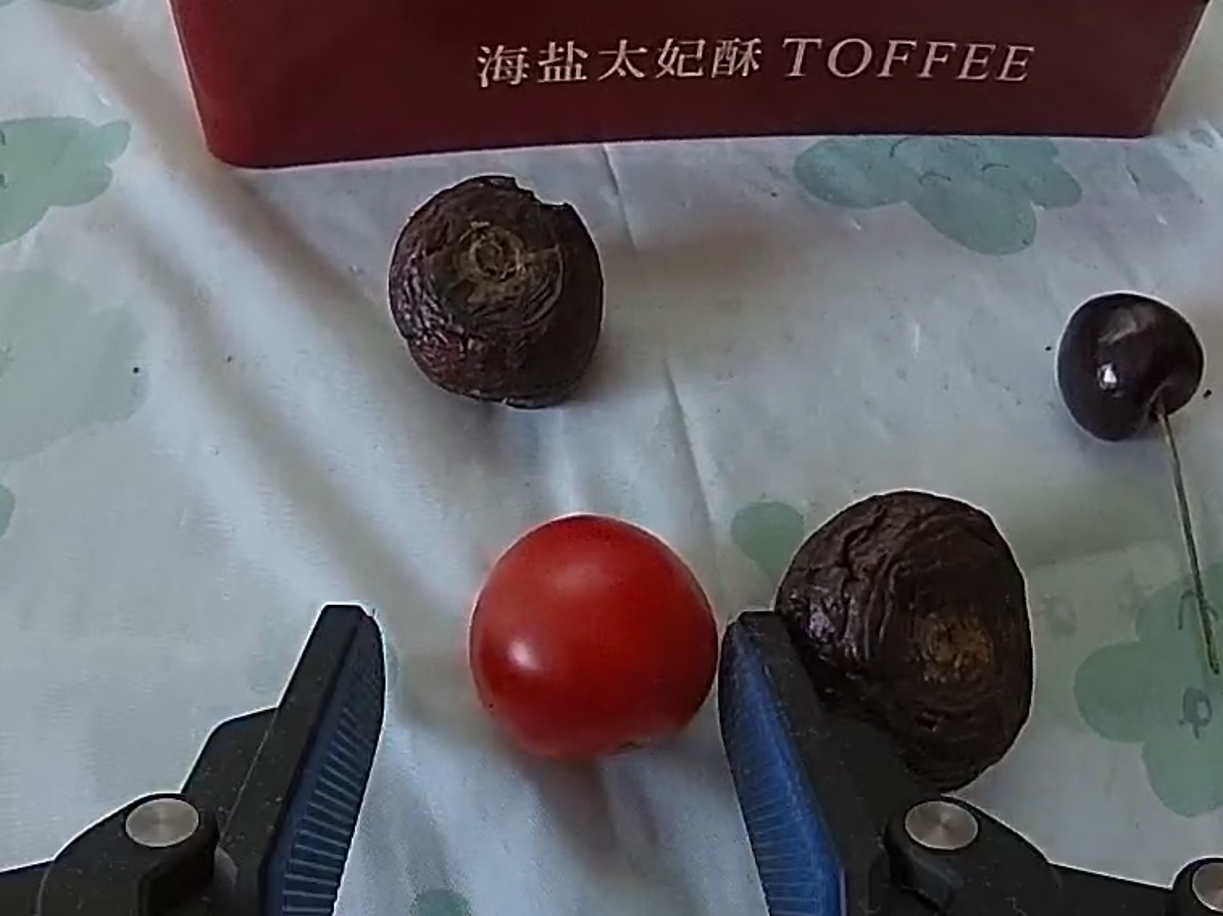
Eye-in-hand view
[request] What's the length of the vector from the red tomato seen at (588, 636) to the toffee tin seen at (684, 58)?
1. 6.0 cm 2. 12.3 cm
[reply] 2. 12.3 cm
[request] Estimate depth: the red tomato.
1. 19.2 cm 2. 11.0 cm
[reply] 2. 11.0 cm
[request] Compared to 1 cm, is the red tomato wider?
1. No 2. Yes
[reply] 2. Yes
